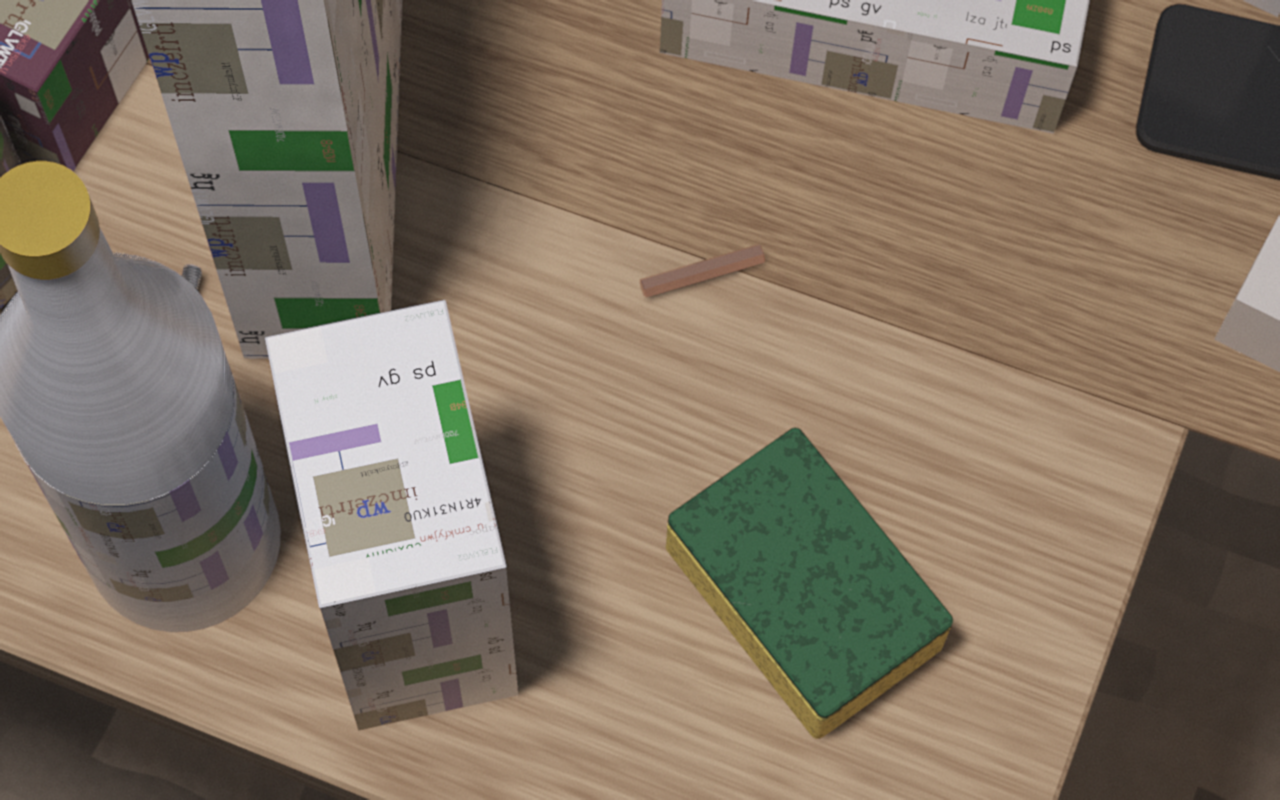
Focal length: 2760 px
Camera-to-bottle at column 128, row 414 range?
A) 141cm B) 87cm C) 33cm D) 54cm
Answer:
B
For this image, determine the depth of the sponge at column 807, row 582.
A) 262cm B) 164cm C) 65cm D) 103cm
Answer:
D
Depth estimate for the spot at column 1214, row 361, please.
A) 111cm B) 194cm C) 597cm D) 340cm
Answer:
A
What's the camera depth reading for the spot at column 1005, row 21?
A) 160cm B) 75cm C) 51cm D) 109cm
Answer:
D
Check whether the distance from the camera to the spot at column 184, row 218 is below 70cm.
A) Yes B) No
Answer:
B
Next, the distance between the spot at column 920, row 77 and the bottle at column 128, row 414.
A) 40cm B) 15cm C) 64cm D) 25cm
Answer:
A
